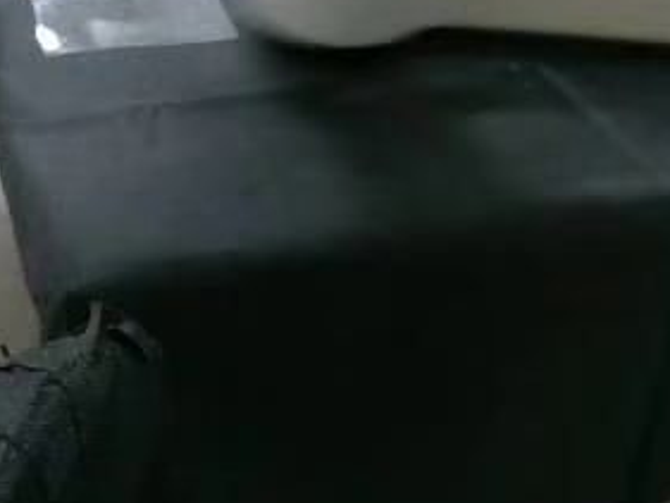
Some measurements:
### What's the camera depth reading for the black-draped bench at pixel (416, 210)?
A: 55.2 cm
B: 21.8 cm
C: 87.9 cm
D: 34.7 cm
B

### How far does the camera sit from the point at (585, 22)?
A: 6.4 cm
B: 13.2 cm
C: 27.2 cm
C

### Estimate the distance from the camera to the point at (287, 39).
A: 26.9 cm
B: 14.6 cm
A

